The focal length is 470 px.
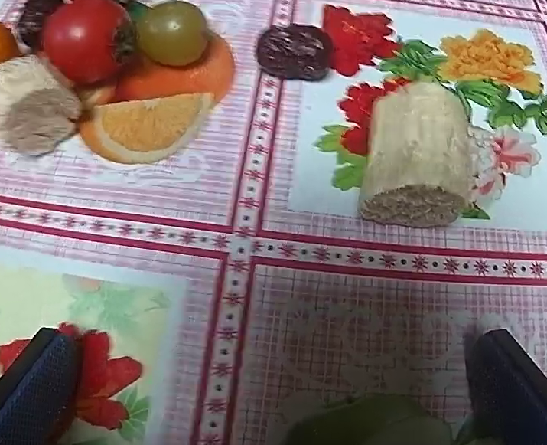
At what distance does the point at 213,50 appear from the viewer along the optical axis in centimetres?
16.3

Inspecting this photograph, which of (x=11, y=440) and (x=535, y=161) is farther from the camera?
(x=535, y=161)

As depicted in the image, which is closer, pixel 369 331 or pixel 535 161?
pixel 369 331

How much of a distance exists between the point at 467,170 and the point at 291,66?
68mm

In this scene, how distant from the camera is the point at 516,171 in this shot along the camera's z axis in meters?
0.139

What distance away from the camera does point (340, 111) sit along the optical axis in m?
0.151

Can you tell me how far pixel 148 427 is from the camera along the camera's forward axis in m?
0.106

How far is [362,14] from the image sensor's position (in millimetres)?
174

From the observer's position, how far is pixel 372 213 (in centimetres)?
12.7

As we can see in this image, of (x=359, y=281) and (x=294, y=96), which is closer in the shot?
(x=359, y=281)

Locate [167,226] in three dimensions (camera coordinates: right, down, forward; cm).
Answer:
(-3.0, 0.1, 13.1)

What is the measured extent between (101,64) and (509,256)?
14.1 cm

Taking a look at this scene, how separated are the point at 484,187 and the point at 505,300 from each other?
0.037 metres

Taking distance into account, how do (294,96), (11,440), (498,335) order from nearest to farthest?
(11,440) < (498,335) < (294,96)

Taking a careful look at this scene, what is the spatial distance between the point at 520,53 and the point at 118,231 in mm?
166

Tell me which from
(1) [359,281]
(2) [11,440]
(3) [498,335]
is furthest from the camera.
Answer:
(1) [359,281]

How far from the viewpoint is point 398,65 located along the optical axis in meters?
0.161

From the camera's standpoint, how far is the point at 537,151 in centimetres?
14.3

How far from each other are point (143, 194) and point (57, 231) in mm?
29

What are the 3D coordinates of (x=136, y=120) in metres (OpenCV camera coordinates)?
(-0.045, -0.033, 0.148)

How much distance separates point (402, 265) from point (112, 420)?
0.088 meters

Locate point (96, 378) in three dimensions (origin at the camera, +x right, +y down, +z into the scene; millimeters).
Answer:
(-46, 41, 111)

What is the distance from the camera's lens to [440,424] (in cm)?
10.7
